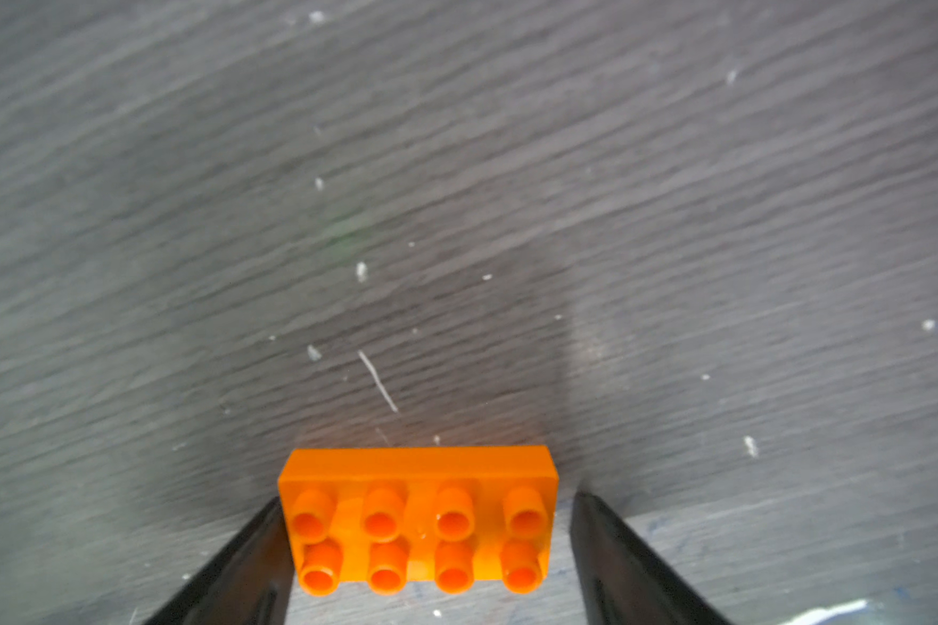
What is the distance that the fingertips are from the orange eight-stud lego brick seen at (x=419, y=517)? 1.7 cm
